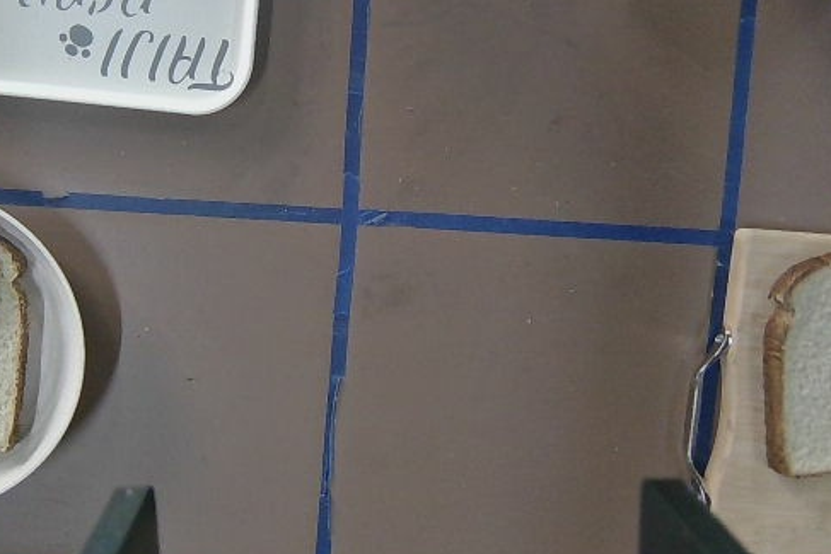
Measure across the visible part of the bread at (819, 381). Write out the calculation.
Real span ≈ 13.4 cm
Opposite edges: (819, 256), (819, 473)
Span in pixels = 473 - 256 = 217 px
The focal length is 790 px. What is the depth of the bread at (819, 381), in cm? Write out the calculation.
Distance from the camera = focal length × real span / span in pixels = 790 × 13.4 / 217 = 48.8 cm
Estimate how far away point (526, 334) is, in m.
0.502
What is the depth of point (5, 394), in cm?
48.5
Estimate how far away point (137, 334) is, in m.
0.501
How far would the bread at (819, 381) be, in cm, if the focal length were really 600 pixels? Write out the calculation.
Distance from the camera = focal length × real span / span in pixels = 600 × 13.4 / 217 = 37.1 cm
